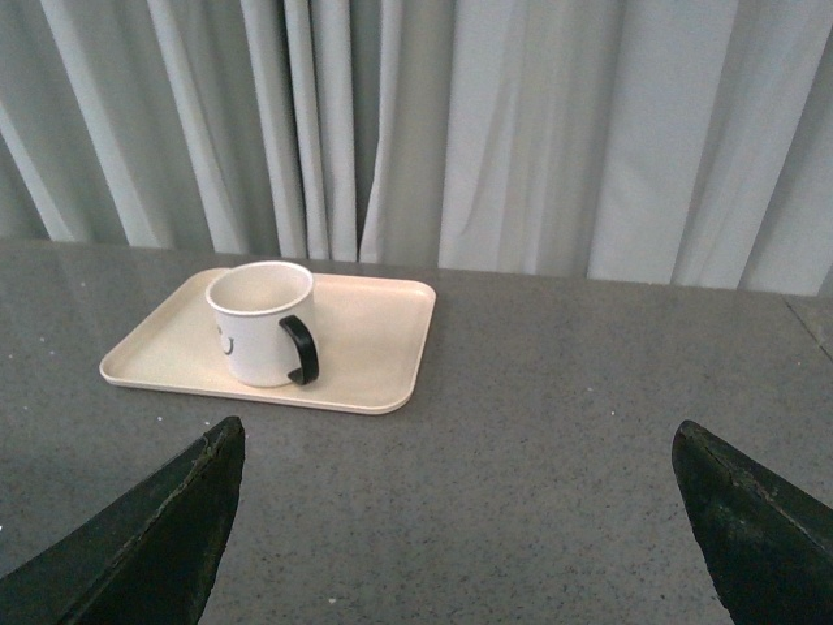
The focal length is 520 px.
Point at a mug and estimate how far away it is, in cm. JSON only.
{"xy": [262, 300], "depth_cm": 50.9}
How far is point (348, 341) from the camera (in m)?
0.544
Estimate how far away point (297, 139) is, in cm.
63.0
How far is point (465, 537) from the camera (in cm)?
35.1
